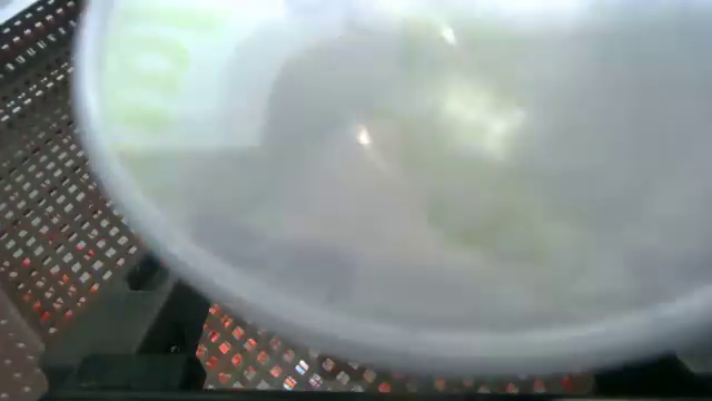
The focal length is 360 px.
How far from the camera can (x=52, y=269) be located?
25.9 centimetres

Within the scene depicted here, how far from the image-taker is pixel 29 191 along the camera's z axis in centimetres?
28.2

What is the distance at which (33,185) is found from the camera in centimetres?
28.4

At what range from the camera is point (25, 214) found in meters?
0.275
